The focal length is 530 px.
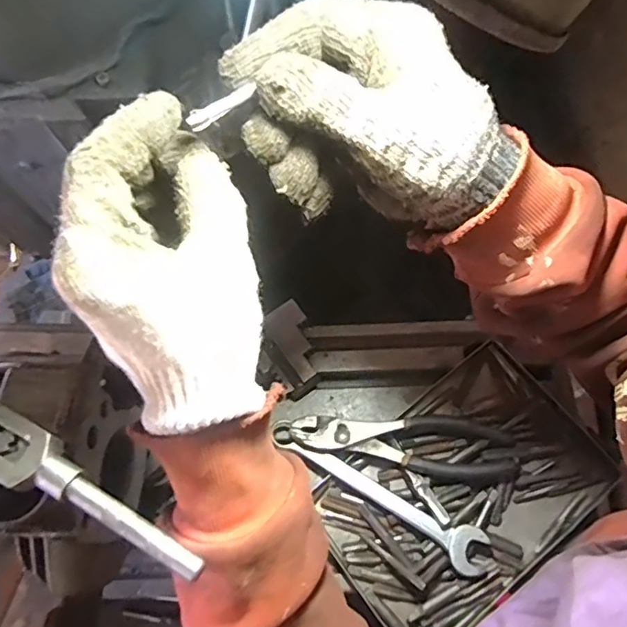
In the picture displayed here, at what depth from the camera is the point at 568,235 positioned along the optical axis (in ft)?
0.899

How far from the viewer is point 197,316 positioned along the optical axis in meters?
0.232

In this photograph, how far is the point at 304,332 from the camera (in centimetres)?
53.5

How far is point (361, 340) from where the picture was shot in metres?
0.538

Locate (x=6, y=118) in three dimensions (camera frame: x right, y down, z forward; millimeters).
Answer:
(-294, -186, 507)

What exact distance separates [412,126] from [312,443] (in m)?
0.314

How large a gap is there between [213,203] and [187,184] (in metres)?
0.014

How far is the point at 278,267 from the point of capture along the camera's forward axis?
529 mm

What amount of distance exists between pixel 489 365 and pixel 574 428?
92mm

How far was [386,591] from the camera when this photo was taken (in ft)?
1.477

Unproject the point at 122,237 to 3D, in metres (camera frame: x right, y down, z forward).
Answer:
(-0.079, -0.031, 0.219)

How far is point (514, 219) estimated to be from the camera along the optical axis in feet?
0.893

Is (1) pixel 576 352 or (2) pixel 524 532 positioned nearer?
(1) pixel 576 352

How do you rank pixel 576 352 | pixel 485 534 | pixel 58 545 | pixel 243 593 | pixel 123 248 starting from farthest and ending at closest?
pixel 485 534 > pixel 576 352 > pixel 58 545 > pixel 243 593 > pixel 123 248

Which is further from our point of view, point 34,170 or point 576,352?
point 34,170

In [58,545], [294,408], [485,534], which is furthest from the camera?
[294,408]

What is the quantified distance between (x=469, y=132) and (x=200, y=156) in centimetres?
12.6

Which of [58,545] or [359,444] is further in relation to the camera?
[359,444]

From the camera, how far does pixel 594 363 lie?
1.069ft

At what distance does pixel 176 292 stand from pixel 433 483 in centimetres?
33.3

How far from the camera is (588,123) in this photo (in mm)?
1105

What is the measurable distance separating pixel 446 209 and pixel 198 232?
0.409 feet

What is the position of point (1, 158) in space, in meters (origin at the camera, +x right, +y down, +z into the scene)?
(-0.325, -0.161, 0.553)
